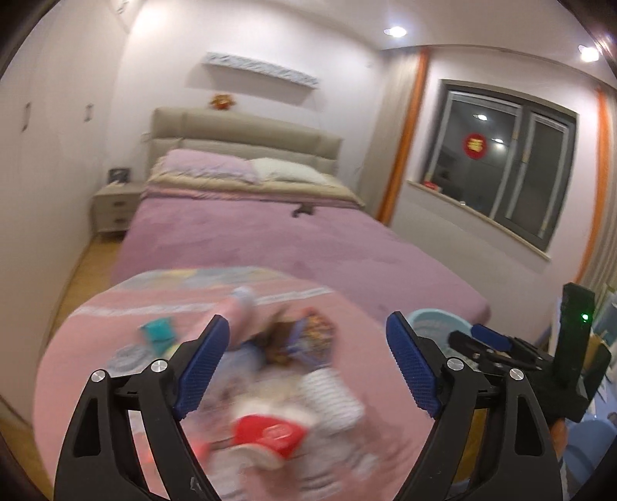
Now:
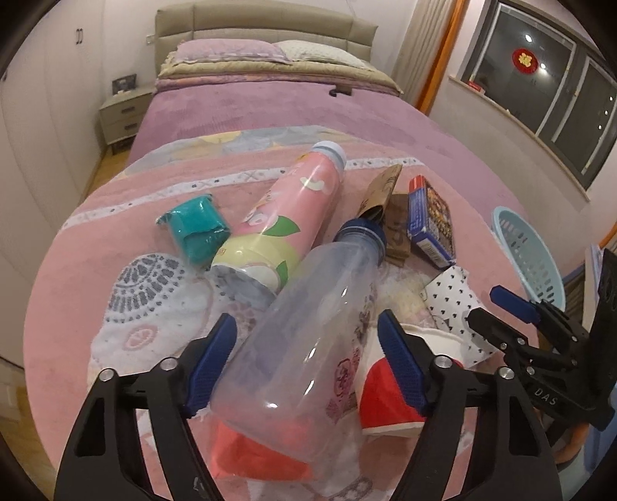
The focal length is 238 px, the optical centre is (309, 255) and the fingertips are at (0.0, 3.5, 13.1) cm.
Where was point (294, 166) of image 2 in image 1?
[218, 305]
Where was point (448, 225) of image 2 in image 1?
[327, 340]
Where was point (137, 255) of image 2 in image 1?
[124, 344]
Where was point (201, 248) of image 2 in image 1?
[161, 348]
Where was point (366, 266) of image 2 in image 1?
[245, 372]
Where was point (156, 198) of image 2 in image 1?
[139, 312]
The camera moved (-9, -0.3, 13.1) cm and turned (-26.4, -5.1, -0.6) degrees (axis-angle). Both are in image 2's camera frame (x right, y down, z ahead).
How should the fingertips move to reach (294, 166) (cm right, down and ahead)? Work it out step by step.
In image 1: (218, 305)
Lens distortion: too large to triangulate
Depth: about 18.4 cm
Right of the camera: about -1.2 cm
Down from the camera: about -7.2 cm
Offset = (right, down, depth) - fingertips = (-1.2, -7.2, 18.4) - (0.0, 3.5, 13.1) = (-1.2, -10.7, 5.3) cm
If I closed now, would that point be between the fingertips? no
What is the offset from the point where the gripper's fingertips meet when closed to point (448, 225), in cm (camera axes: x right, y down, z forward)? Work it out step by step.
In image 1: (327, 340)
Lens distortion: too large to triangulate
Depth: about 21.6 cm
Right of the camera: about 14.5 cm
Down from the camera: about -3.1 cm
Offset = (right, down, depth) - fingertips = (14.5, -3.1, 21.6) - (0.0, 3.5, 13.1) = (14.5, -6.6, 8.5) cm
If I closed now, would that point be between the fingertips? no
